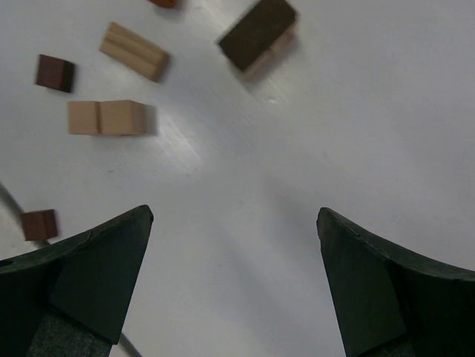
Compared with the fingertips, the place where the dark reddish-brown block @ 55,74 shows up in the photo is higher.
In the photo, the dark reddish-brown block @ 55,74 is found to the left of the gripper.
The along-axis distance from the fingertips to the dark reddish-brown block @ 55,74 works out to 17 cm.
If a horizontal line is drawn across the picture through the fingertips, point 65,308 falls below it.
